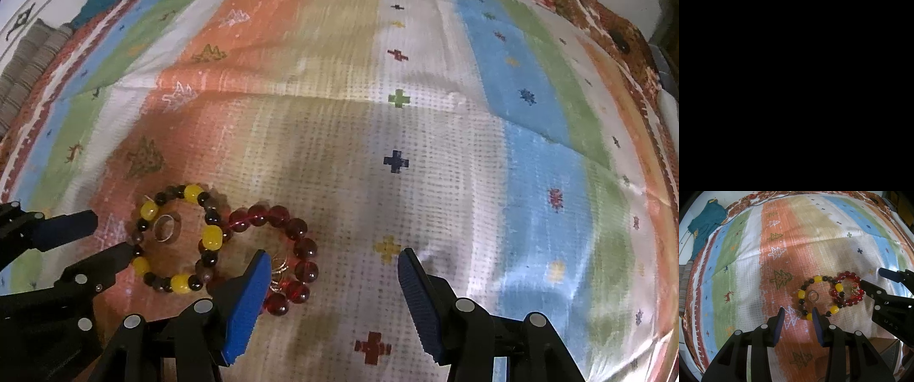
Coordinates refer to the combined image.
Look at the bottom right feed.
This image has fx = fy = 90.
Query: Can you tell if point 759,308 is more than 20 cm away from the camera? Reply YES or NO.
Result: NO
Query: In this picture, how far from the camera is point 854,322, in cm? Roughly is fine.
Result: Approximately 13 cm
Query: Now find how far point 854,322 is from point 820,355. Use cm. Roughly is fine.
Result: Approximately 8 cm
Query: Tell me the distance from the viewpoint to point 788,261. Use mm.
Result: Approximately 171 mm
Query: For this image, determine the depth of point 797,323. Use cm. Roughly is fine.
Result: Approximately 14 cm
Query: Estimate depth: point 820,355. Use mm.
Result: Approximately 120 mm
